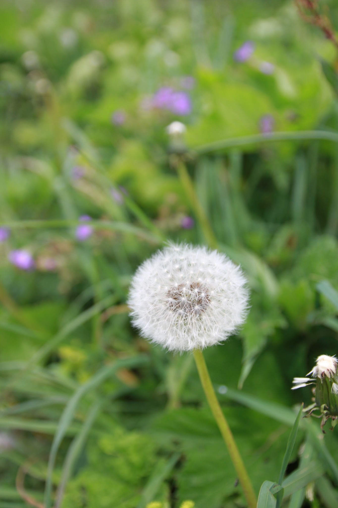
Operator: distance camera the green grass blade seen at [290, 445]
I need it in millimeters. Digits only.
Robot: 195
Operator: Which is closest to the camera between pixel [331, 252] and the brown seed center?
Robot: brown seed center
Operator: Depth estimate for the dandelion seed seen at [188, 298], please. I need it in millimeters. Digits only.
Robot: 207
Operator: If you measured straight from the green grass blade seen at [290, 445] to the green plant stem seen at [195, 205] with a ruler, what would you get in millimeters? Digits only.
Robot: 164
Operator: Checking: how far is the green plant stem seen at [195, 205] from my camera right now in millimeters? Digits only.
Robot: 326
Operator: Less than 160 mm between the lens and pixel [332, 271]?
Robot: no
